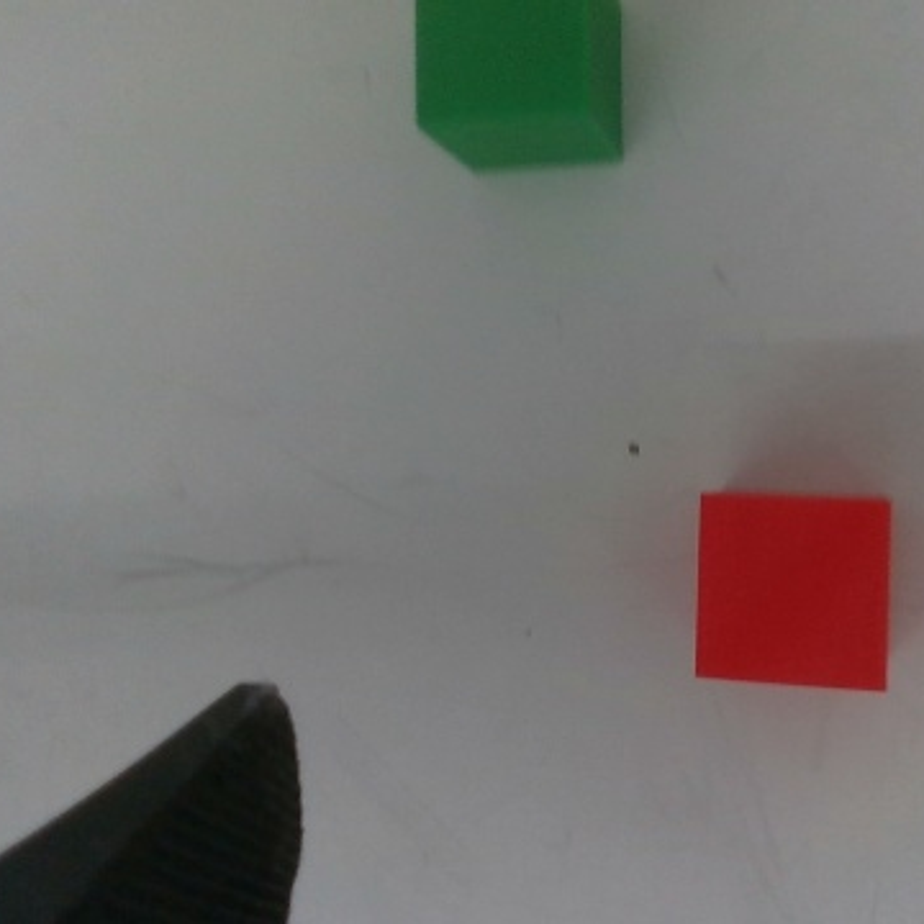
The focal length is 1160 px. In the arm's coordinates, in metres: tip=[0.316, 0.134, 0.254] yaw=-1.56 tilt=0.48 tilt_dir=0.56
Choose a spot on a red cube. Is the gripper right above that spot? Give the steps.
Red cube: pixel (796, 589)
Going straight down, the gripper lands at: (801, 623)
Gap right in the image ≈ -0.001 m
Gap up in the image ≈ 0.009 m
Image right, in the arm's axes = (cos(yaw), sin(yaw)) = (cos(-1.56), sin(-1.56)) = (0.011, -1.000)
Image up, in the arm's axes = (-sin(yaw), cos(yaw)) = (1.000, 0.011)
Move = gap right · image right + gap up · image up = -0.001 · (0.011, -1.000) + 0.009 · (1.000, 0.011) = (0.009, 0.001) m
Target = tip + move = (0.316, 0.134) + (0.009, 0.001) = (0.325, 0.135) m
Distance to move = √(0.009² + 0.001²) = 0.009 m
Lined up (within 0.02 m)? 0.009 < 0.02, so yes
